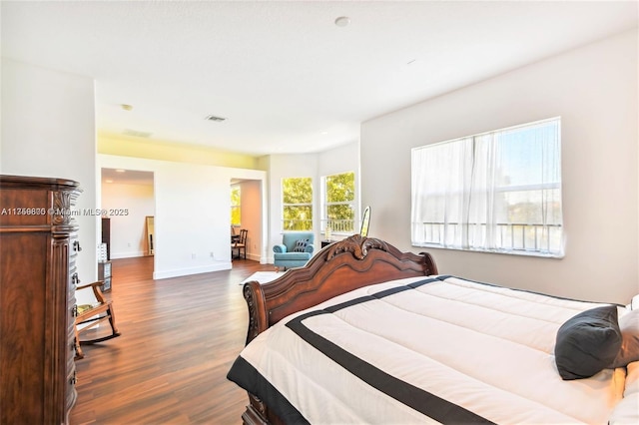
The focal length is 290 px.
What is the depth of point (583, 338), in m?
0.996
